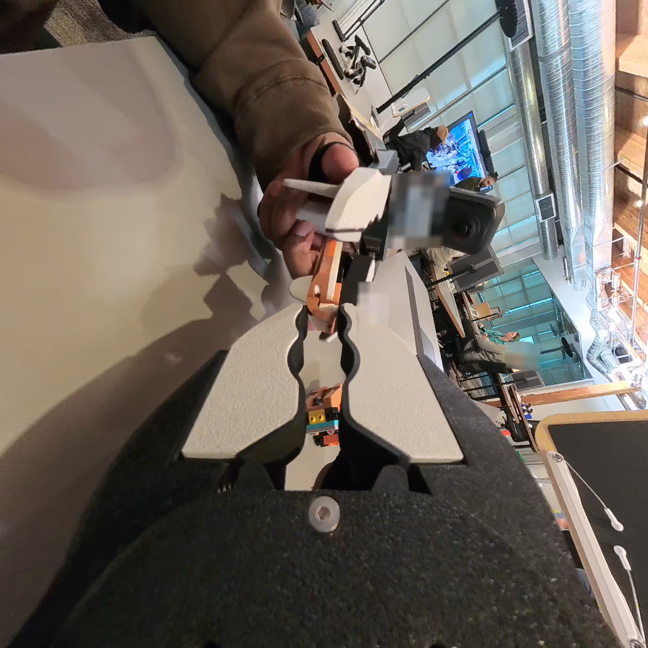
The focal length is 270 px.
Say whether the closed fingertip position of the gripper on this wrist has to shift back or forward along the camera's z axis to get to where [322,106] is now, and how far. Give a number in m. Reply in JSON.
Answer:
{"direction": "forward", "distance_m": 0.073}

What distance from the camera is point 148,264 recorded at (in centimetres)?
16.2

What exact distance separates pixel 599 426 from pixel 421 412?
55.8 centimetres

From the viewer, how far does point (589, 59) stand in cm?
311.8

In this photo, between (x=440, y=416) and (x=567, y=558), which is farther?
(x=440, y=416)

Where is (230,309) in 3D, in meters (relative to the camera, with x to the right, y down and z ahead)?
(-0.069, -0.011, 0.201)

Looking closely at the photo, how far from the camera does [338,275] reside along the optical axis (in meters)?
0.21

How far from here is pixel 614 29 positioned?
9.615ft

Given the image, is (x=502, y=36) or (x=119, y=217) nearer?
(x=119, y=217)

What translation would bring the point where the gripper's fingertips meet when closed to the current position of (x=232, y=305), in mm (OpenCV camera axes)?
(-69, -5, 59)

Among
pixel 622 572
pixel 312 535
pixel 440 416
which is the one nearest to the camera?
pixel 312 535

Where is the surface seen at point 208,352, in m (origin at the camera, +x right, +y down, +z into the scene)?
(-0.074, 0.018, 0.175)

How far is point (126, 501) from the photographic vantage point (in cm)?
5.4

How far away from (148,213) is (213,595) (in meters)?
0.20

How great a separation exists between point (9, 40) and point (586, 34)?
5.15 meters

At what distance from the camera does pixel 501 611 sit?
4.0 cm

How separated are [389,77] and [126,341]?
6715 mm

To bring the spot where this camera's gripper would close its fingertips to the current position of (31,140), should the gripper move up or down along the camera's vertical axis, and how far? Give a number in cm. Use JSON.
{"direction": "up", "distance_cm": 8.2}

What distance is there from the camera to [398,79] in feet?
16.23

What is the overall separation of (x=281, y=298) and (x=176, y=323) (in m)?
0.11

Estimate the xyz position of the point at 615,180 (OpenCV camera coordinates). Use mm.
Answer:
(4504, -2214, 4202)

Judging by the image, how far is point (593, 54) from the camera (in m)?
3.08

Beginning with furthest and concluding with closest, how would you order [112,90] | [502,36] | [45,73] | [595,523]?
[502,36]
[595,523]
[112,90]
[45,73]

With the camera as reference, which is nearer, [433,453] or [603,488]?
[433,453]

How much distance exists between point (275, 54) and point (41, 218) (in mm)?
204

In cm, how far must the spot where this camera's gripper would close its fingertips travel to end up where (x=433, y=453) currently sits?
9.3

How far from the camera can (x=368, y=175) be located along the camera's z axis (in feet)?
0.47
